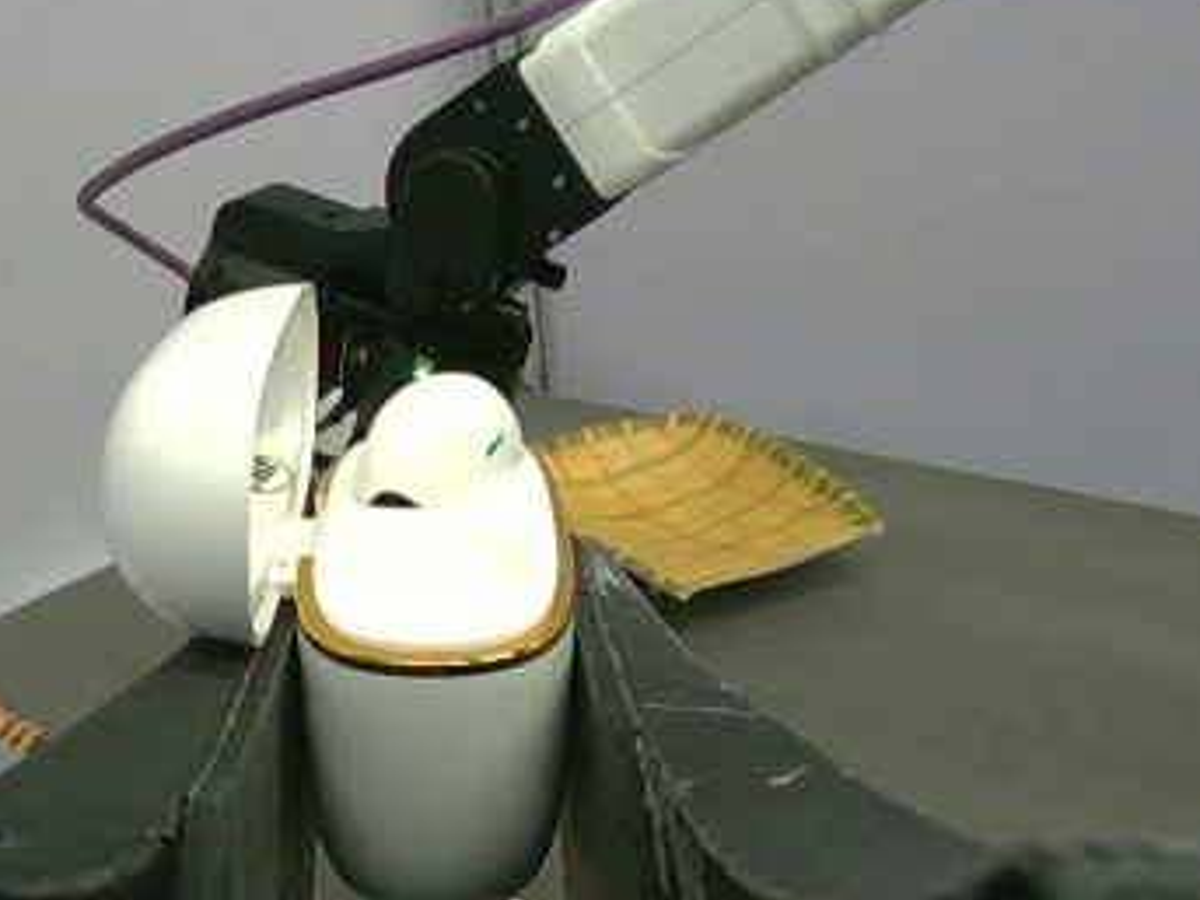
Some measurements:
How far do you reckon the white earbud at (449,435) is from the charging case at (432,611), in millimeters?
around 23mm
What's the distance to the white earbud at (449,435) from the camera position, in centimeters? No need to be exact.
around 13cm
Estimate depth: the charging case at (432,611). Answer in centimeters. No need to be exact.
around 11cm
